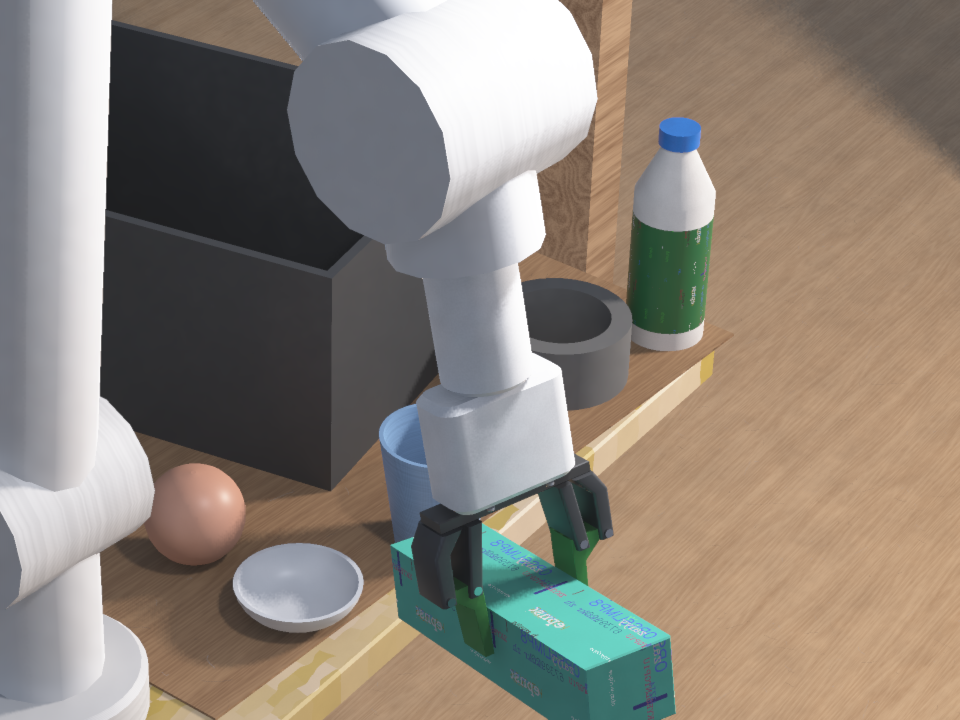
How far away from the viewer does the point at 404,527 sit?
1.805 metres

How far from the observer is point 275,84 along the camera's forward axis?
2054 millimetres

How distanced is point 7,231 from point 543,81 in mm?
361

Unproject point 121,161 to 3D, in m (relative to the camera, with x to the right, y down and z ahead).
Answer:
(-0.281, -0.156, 2.156)

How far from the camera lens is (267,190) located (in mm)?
2106

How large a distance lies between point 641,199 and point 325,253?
0.266 m

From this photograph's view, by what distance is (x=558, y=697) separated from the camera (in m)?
1.288

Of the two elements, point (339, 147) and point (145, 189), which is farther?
point (145, 189)

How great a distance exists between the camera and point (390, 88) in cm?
118.2

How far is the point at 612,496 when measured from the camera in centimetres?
338.2

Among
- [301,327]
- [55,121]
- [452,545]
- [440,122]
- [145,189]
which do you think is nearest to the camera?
[440,122]

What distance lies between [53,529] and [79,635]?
0.317 feet

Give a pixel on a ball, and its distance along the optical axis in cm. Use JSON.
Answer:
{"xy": [195, 514], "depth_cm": 176.3}

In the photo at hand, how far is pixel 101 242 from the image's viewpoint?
1.478 m

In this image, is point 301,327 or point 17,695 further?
point 301,327

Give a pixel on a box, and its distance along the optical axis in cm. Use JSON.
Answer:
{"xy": [550, 638], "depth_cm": 129.0}

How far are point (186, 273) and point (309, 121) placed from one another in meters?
0.630

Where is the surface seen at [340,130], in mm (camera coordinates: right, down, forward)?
(-62, -101, 1214)

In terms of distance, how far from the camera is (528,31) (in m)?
1.219
